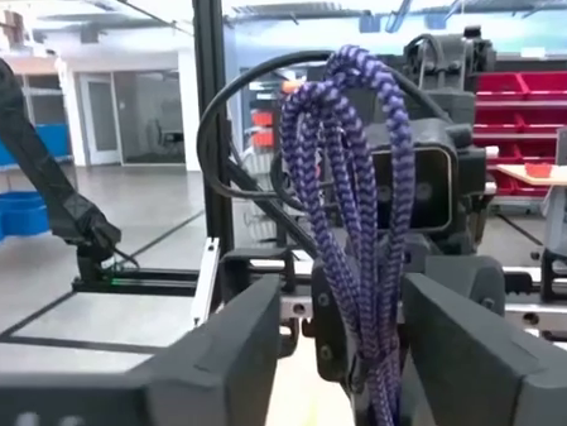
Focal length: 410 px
The distance between the lens and the spot at (323, 324) is 0.6 ft.
Comparing the spot at (364, 33) with the spot at (529, 221), the nearer to the camera is the spot at (529, 221).
The direct distance between the spot at (364, 33) and the spot at (397, 304) works out to 16.3 ft.
Depth-wise, the spot at (528, 57) exceeds the spot at (95, 282) by 8.2 ft.
The depth of the spot at (8, 249) is 12.1 ft.
